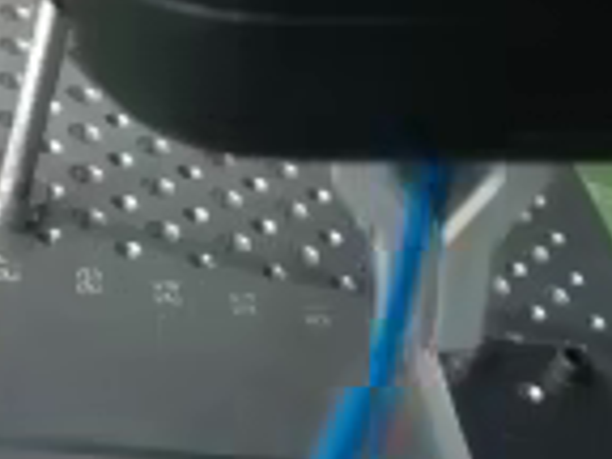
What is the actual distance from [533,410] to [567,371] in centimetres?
1.9

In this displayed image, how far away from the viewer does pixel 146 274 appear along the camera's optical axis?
32.7cm

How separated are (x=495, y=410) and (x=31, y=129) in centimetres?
13.3

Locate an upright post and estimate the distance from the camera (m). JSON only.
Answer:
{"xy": [31, 125], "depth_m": 0.314}

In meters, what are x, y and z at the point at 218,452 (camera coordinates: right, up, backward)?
(-0.019, -0.049, -0.285)

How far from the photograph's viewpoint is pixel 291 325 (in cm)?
32.9

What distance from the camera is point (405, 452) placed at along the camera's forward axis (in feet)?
1.000

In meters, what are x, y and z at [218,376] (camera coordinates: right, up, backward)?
(-0.021, -0.035, -0.306)

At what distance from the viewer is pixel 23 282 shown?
0.310 meters

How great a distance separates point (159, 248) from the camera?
0.337m

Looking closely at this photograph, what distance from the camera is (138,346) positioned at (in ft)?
1.000

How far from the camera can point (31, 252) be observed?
1.049 feet

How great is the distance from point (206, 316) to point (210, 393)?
0.027 meters

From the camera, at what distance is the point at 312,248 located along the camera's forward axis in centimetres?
36.0
